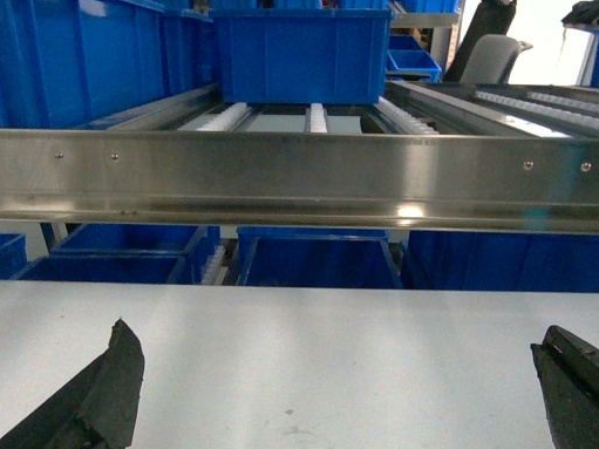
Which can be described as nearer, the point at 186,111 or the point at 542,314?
the point at 542,314

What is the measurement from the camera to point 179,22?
0.925 metres

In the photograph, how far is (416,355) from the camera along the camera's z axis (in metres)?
0.460

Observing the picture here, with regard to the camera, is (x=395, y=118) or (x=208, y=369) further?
(x=395, y=118)

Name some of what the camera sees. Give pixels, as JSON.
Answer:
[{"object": "dark office chair", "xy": [488, 29]}]

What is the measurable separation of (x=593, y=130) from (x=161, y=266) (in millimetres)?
933

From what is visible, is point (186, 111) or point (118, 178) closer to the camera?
point (118, 178)

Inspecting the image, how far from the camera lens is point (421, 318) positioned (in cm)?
51.2

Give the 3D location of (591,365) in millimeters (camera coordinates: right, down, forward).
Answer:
(53, 25, 84)

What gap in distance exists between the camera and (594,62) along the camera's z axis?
129.6cm

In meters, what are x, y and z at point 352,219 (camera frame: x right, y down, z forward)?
(0.057, -0.005, 0.512)

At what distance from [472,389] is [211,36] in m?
0.930

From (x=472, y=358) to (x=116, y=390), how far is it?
0.435 meters

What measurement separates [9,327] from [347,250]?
2.929 feet

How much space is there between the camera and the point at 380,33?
35.95 inches

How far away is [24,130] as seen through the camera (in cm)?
46.9

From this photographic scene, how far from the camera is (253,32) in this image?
0.913 m

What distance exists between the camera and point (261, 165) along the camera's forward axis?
49.0 centimetres
